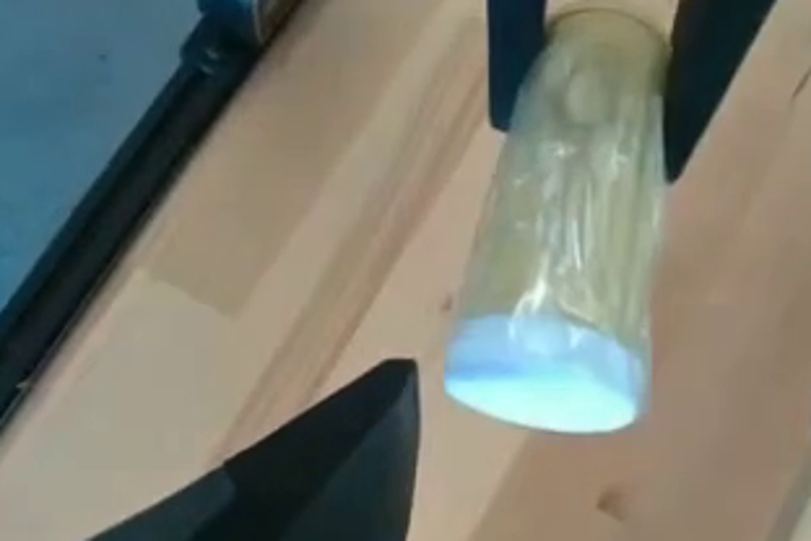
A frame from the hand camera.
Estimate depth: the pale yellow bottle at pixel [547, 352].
~4.0 inches
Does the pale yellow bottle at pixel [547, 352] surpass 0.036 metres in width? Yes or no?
No
